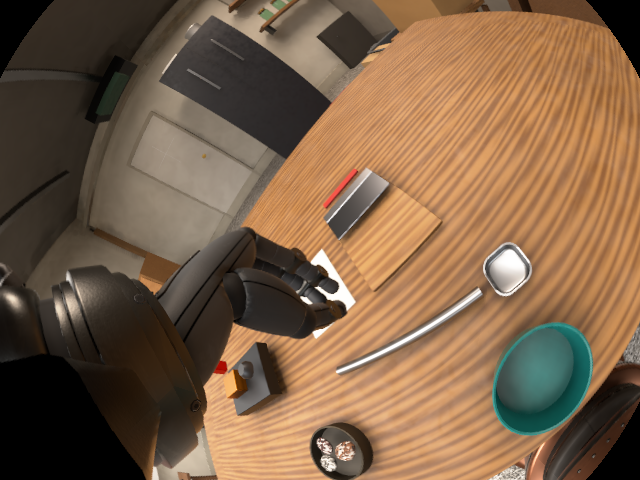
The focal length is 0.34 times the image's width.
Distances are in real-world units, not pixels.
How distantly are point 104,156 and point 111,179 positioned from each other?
45.1 centimetres

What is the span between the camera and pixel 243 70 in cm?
185.2

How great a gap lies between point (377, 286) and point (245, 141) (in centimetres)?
365.4

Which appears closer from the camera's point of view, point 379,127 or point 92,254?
point 379,127

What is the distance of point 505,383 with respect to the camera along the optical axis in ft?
0.42

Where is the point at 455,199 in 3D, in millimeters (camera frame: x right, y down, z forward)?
(190, -57, 258)

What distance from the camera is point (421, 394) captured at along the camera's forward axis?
0.627 ft

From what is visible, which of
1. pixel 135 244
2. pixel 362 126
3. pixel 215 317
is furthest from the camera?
pixel 135 244

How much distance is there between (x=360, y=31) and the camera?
242.1cm

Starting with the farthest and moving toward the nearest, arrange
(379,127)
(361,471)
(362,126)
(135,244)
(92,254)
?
(135,244)
(92,254)
(362,126)
(379,127)
(361,471)

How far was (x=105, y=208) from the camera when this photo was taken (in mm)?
2607

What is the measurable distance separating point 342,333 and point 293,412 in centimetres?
18.9

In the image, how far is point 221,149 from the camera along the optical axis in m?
3.14

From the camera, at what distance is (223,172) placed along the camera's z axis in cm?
329.6

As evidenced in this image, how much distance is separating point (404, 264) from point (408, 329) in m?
0.09

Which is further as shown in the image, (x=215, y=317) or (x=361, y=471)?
(x=361, y=471)

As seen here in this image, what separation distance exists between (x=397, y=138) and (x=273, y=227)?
1.345ft

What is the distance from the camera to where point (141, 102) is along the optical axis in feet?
6.82

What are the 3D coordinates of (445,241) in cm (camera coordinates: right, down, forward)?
(16.5, 0.2, 25.1)

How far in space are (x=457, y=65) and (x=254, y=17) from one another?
12.435 ft

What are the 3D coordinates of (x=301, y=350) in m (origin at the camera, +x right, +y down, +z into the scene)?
(-0.034, 0.201, 0.357)

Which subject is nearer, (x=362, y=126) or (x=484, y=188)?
(x=484, y=188)

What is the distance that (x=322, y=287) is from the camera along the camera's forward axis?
15.2 cm
